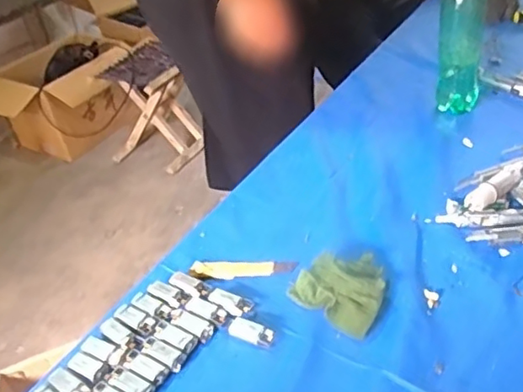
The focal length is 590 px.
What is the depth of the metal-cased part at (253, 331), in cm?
58.0
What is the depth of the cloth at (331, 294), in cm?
60.6
